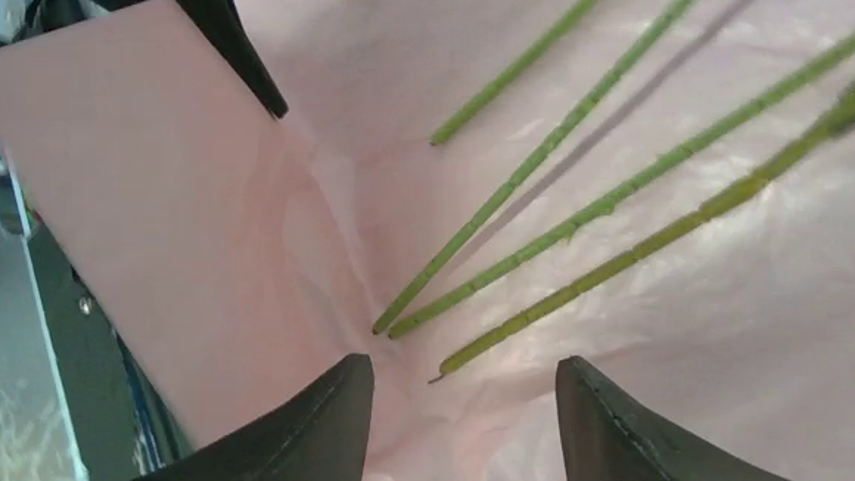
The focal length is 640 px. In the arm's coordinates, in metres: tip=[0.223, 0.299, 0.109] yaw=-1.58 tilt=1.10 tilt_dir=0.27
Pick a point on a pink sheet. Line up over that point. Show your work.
Pink sheet: pixel (849, 332)
Going straight down, the gripper lands at: (598, 374)
Offset right in the picture ≈ 0.083 m
Offset up in the picture ≈ 0.012 m
Picture right, in the arm's axes = (cos(yaw), sin(yaw)) = (cos(-1.58), sin(-1.58)) = (-0.009, -1.000)
Picture up, in the arm's axes = (-sin(yaw), cos(yaw)) = (1.000, -0.009)
Move = offset right · picture right + offset up · picture up = 0.083 · (-0.009, -1.000) + 0.012 · (1.000, -0.009) = (0.011, -0.083) m
Goal = tip + move = (0.223, 0.299) + (0.011, -0.083) = (0.234, 0.216) m
Distance to move = √(0.011² + (-0.083)²) = 0.084 m
Lined up before moving (within 0.02 m)? 0.084 ≥ 0.02, so no
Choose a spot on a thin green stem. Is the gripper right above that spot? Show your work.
Thin green stem: pixel (580, 5)
Going straight down, the gripper lands at: (598, 374)
Offset right in the picture ≈ -0.002 m
Offset up in the picture ≈ 0.149 m
Picture right, in the arm's axes = (cos(yaw), sin(yaw)) = (cos(-1.58), sin(-1.58)) = (-0.009, -1.000)
Picture up, in the arm's axes = (-sin(yaw), cos(yaw)) = (1.000, -0.009)
Move = offset right · picture right + offset up · picture up = -0.002 · (-0.009, -1.000) + 0.149 · (1.000, -0.009) = (0.149, 0.001) m
Goal = tip + move = (0.223, 0.299) + (0.149, 0.001) = (0.372, 0.300) m
Distance to move = √(0.149² + 0.001²) = 0.149 m
Lined up (within 0.02 m)? 0.149 ≥ 0.02, so no
